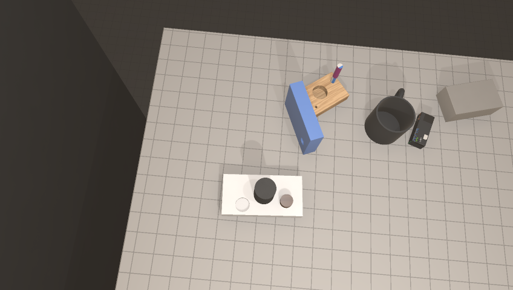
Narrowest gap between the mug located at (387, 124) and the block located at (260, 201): 6.8 inches
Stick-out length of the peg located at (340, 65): 2.5 inches
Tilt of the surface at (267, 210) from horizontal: 0 deg
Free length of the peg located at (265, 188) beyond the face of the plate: 2.2 inches
